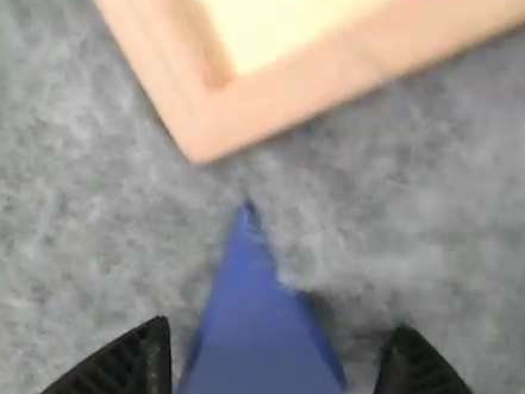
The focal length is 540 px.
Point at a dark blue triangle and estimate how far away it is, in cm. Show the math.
Pixel: (255, 329)
Edge pixels: (199, 325), (344, 375)
Apparent size = sqrt((344 - 199)^2 + (375 - 325)^2) = 153 px
Actual size ≈ 3.3 cm
Depth = focal length * actual size / apparent size = 540 * 3.3 / 153 = 11.6 cm
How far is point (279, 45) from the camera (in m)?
0.09
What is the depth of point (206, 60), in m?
0.09
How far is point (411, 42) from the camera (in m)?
0.08
